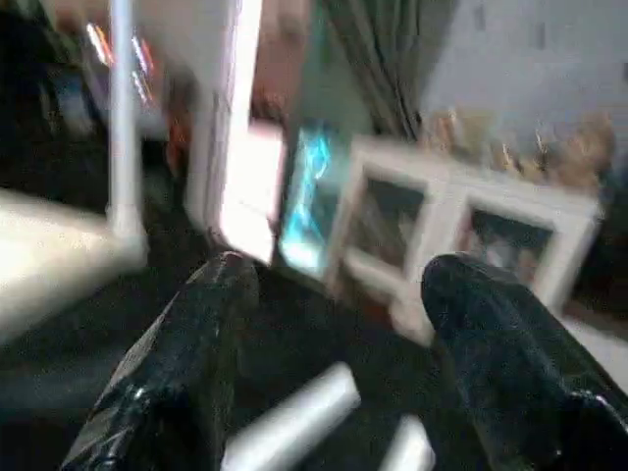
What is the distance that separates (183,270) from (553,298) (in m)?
0.91

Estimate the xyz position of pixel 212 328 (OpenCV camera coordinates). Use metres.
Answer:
(-0.018, 0.016, 0.069)

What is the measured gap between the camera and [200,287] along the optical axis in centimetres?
8.0

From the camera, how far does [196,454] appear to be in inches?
2.48

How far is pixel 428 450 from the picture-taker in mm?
357

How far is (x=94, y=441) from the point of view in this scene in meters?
0.05

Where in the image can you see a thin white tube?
(122, 109)

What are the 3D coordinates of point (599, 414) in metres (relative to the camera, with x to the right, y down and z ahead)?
(0.042, 0.026, 0.056)

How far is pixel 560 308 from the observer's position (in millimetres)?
1007

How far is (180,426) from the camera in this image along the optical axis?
58 millimetres

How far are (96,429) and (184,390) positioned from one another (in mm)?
12

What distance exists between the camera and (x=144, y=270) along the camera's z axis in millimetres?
577

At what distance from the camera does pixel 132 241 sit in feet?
2.06

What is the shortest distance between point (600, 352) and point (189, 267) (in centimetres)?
96.2
